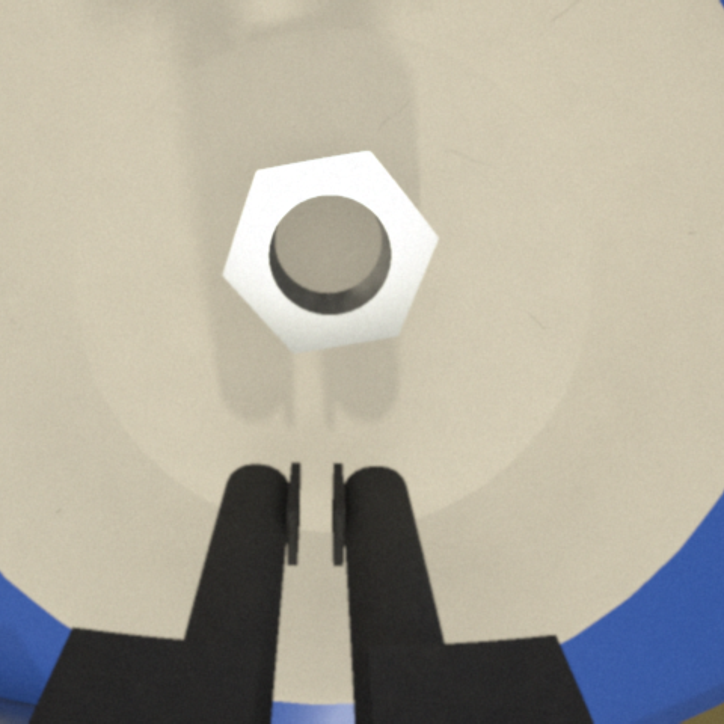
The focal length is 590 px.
<question>What tool-frame translation puts the tip on the plate at [504, 364]?
1. right by 40 mm / up by 24 mm / forward by 9 mm
2. left by 40 mm / down by 24 mm / forward by 9 mm
3. right by 40 mm / down by 24 mm / forward by 9 mm
4. left by 40 mm / up by 24 mm / forward by 9 mm</question>
<answer>1. right by 40 mm / up by 24 mm / forward by 9 mm</answer>
<question>In the tool frame, what's the up-or-down component of the offset to the nut at [353, 305] from the tool axis?
1. down by 40 mm
2. up by 40 mm</question>
<answer>2. up by 40 mm</answer>
<question>Current distance from fingertips to the spot at pixel [347, 151]?
1. 68 mm
2. 140 mm</question>
<answer>1. 68 mm</answer>
